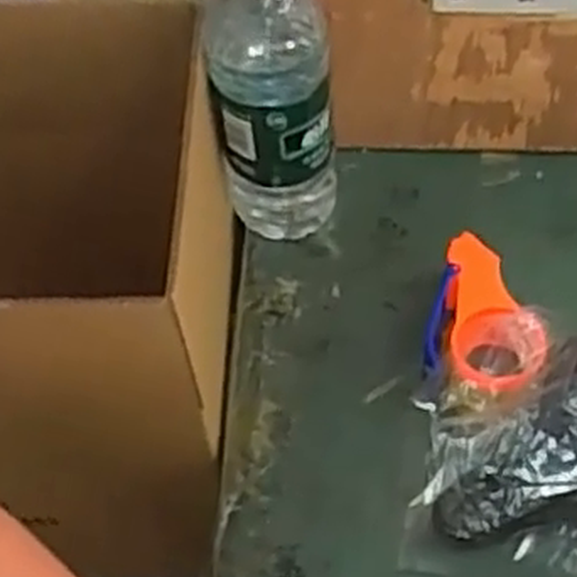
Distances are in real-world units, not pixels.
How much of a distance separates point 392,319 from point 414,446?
13.2 centimetres

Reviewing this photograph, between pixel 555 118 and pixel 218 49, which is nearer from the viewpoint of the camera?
pixel 218 49

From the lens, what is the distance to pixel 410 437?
0.852 metres

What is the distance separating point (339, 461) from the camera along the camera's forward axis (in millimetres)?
854

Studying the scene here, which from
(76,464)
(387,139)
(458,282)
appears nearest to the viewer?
(76,464)

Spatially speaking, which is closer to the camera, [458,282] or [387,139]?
[458,282]

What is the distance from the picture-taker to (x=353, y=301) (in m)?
0.942

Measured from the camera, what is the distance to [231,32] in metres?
0.833

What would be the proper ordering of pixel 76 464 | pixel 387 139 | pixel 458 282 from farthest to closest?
pixel 387 139 > pixel 458 282 > pixel 76 464

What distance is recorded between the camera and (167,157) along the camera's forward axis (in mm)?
949

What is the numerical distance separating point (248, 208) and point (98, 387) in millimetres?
284

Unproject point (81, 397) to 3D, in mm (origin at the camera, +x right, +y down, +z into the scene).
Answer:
(-147, 78, 736)

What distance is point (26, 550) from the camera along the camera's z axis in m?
0.440

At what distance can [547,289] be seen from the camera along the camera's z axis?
1015mm

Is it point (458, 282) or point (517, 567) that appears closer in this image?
point (517, 567)

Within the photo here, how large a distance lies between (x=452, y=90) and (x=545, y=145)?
0.113 m

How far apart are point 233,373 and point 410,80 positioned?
1.003 feet

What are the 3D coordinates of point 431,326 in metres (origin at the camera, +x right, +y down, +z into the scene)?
(0.120, 0.032, 0.860)

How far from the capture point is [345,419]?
2.889 ft

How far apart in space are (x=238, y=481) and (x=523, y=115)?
0.424m

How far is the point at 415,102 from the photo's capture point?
0.962 m

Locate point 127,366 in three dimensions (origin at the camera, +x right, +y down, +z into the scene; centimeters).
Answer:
(-11.2, 5.6, 72.5)

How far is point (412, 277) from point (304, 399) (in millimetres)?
152
